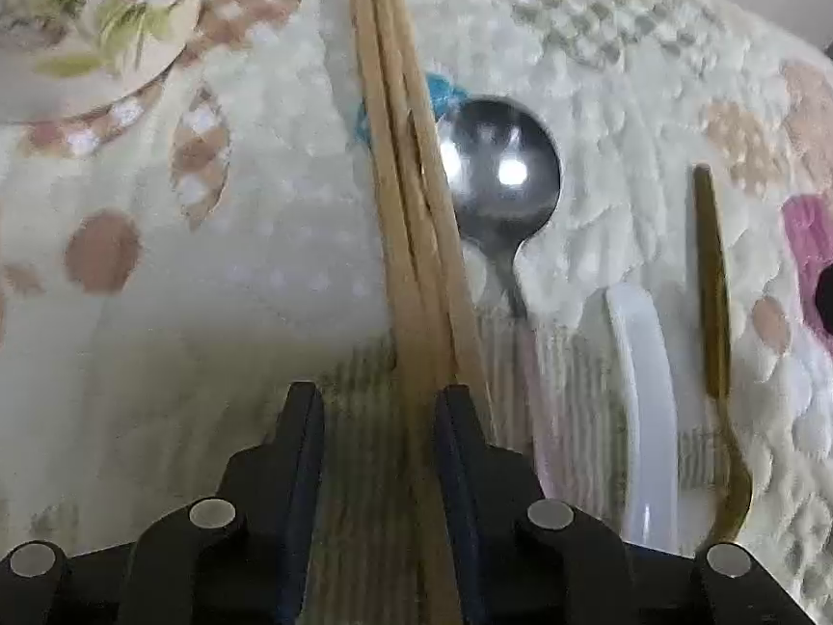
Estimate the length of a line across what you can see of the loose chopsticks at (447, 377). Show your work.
True size: about 2.1 cm
Endpoints: (394, 385), (484, 373)
Size in the image = sqrt((484 - 394)^2 + (385 - 373)^2) = 91 px
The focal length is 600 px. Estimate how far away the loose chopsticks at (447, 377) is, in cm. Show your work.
Distance from the camera = focal length * true size / size in the image = 600 * 2.1 / 91 = 13.8 cm
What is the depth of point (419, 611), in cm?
11.2
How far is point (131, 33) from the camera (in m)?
0.133
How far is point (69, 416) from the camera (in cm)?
11.5
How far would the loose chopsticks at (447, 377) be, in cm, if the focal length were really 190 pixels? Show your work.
Distance from the camera = focal length * true size / size in the image = 190 * 2.1 / 91 = 4.4 cm
